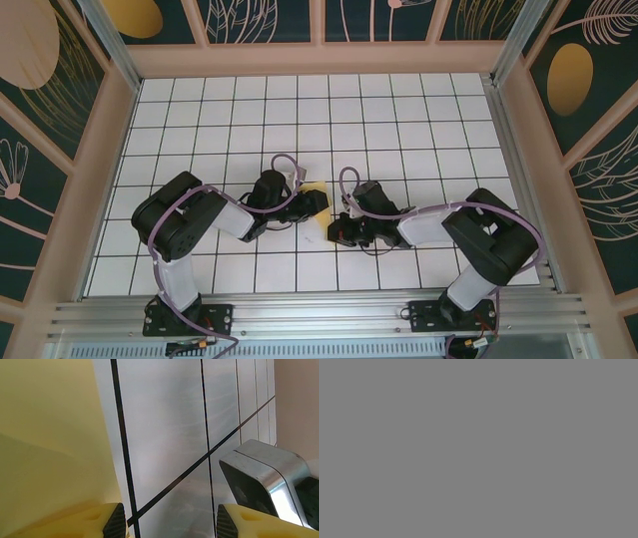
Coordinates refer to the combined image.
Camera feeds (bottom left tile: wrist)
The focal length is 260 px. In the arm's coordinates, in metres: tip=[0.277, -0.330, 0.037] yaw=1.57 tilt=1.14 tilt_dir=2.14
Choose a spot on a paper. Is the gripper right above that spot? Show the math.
Paper: at (23, 392)
Going straight down, the gripper lands at: (109, 504)
Error right in the image: about -0.038 m
Error up in the image: about 0.041 m
Image right, in the arm's axes = (cos(yaw), sin(yaw)) = (cos(1.57), sin(1.57)) = (0.001, 1.000)
Image up, in the arm's axes = (-sin(yaw), cos(yaw)) = (-1.000, 0.001)
Move = error right * image right + error up * image up = -0.038 * (0.001, 1.000) + 0.041 * (-1.000, 0.001) = (-0.041, -0.038) m
Goal = tip + move = (0.277, -0.330) + (-0.041, -0.038) = (0.236, -0.368) m
Distance to move = sqrt((-0.041)^2 + (-0.038)^2) = 0.056 m
Lined up (within 0.02 m)? 0.056 >= 0.02, so no
